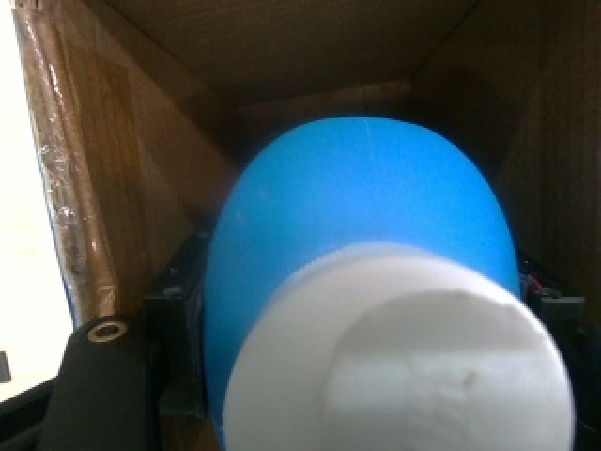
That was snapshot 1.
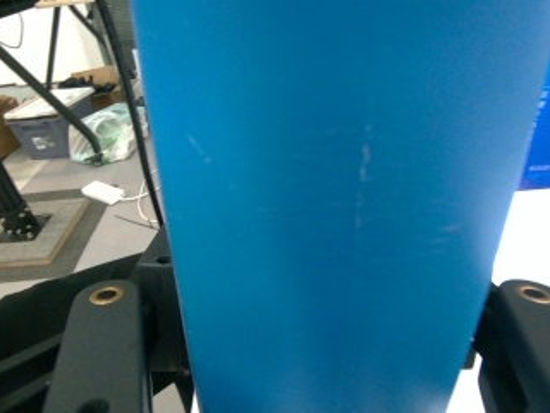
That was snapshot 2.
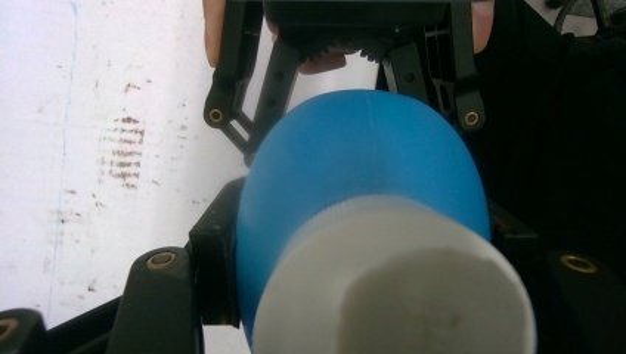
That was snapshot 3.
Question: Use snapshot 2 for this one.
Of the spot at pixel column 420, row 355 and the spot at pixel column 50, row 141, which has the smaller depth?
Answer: the spot at pixel column 420, row 355

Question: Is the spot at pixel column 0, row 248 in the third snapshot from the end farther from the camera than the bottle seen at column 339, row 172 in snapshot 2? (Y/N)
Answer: Y

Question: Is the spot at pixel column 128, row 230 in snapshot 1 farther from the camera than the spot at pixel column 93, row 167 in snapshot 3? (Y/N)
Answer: N

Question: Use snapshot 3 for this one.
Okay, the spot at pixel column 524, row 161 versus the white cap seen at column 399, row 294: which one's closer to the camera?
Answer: the white cap seen at column 399, row 294

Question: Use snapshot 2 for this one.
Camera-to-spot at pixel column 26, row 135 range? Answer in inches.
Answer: 82.5 inches

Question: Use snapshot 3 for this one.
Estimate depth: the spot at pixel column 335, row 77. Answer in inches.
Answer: 12.9 inches

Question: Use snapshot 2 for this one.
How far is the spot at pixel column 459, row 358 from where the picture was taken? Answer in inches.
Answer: 2.7 inches

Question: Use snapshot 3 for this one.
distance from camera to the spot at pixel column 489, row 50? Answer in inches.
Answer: 16.1 inches

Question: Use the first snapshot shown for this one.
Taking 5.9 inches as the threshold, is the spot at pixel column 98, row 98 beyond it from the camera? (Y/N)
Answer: N

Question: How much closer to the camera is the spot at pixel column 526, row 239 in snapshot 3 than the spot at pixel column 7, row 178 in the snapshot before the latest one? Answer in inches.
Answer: 53.7 inches

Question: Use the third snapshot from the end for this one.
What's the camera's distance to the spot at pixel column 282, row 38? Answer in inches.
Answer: 5.0 inches

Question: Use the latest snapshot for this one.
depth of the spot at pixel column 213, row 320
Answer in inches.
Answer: 3.6 inches

